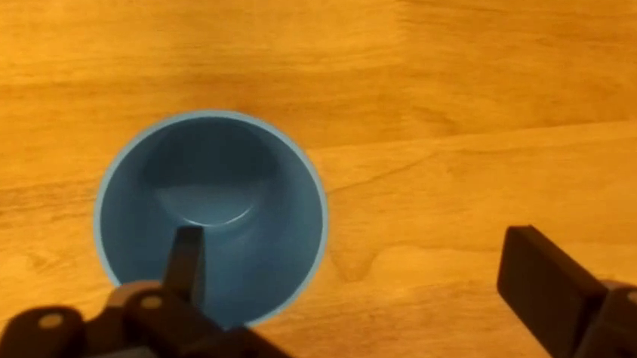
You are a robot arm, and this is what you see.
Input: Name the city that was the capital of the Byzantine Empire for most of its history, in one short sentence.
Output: Constantinople was the capital of the Byzantine Empire for most of its history.
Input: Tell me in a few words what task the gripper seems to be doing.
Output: Grasping a cup by its rim
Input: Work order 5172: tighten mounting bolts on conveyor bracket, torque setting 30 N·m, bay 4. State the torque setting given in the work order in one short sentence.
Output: The torque setting is 30 N·m.
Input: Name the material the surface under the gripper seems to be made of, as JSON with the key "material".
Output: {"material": "wood"}
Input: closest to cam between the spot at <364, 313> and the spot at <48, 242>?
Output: The spot at <48, 242>.
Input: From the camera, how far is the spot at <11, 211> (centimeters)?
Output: 24.9 centimeters.
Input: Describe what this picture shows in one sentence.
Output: A dark gripper with its jaws open is positioned over a round blue cup on a wood-grained surface.
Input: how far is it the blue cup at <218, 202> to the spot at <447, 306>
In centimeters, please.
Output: 13.5 centimeters.
